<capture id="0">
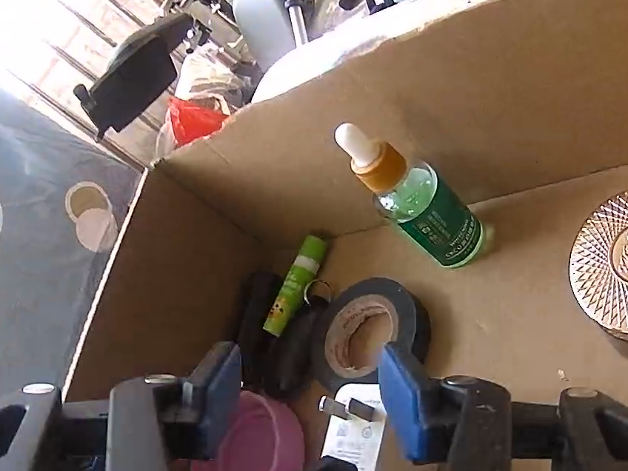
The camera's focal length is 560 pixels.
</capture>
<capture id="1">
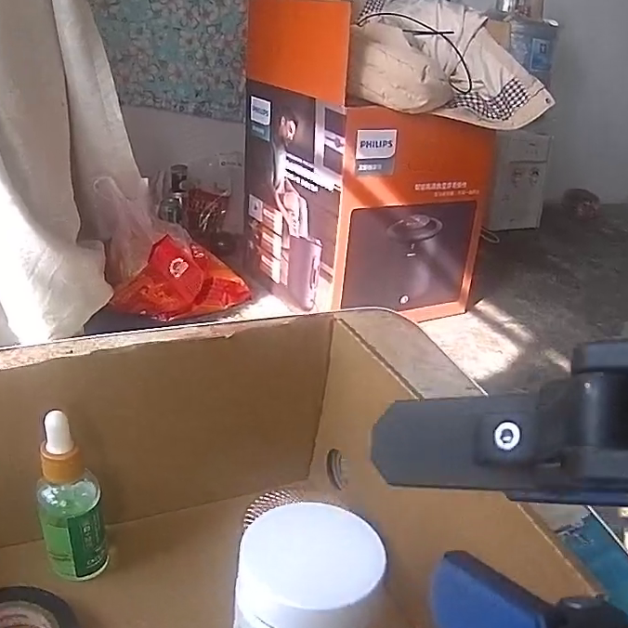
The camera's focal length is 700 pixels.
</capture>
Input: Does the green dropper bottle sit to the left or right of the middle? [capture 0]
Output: right
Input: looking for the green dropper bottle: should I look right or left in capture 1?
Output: left
